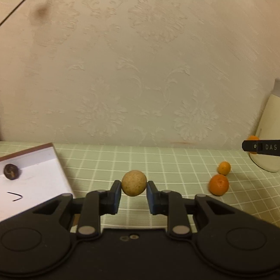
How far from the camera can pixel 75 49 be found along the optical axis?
1.091ft

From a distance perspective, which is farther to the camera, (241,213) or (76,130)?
(76,130)

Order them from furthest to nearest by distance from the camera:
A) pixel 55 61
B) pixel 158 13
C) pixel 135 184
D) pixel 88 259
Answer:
pixel 55 61 > pixel 158 13 > pixel 135 184 > pixel 88 259

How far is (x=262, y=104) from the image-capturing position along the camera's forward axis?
40.8 cm

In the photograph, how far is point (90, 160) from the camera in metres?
0.366

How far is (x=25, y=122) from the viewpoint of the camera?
1.340 ft

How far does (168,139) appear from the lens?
45.9 cm

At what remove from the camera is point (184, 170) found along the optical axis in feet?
1.173

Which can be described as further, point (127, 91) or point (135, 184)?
point (127, 91)

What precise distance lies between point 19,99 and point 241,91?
2.189ft

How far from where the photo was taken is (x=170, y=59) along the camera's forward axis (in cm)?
35.7

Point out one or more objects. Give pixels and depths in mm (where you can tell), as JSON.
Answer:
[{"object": "dark wrinkled fruit", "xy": [11, 171], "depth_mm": 263}, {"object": "tabletop", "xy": [100, 159], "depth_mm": 372}, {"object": "round tan fruit", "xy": [134, 182], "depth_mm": 145}, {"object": "open shallow box", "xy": [31, 154], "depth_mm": 313}, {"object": "cream jug", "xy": [276, 133]}]

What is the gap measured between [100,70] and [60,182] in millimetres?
276

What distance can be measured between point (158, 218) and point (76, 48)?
417 mm

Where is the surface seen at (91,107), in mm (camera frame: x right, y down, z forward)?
(-128, -86, 407)

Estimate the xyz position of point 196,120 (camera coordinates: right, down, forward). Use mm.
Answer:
(160, -55, 436)

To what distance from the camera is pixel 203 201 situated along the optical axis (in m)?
0.086

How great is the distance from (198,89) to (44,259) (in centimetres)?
44.2
